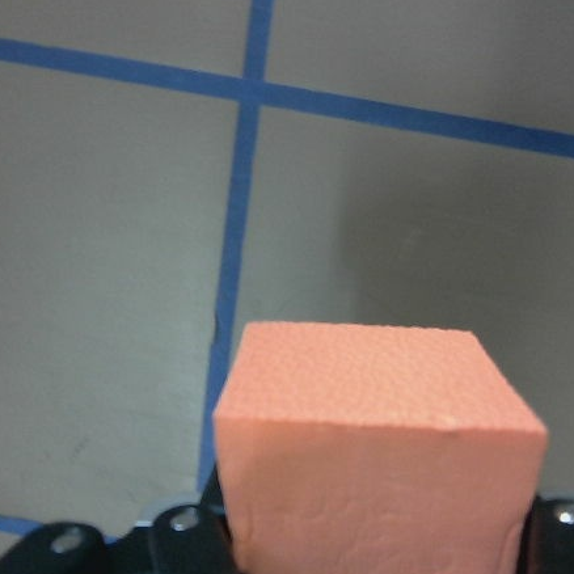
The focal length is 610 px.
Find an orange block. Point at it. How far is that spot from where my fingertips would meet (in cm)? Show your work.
Where the fingertips would meet: pixel (360, 457), depth ≈ 15.9 cm
Orange block: pixel (382, 454), depth ≈ 10.4 cm
Forward = object depth − fingertip depth = 10.4 − 15.9 = -5.5 cm
Right of the fingertips ≈ 0.0 cm
Down from the fingertips ≈ -1.4 cm
Distance = √(forward² + right² + down²) = √((-5.5)² + 0.0² + (-1.4)²) = 5.7 cm
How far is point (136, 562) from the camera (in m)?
0.10
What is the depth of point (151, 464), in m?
0.33
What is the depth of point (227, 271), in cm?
29.9
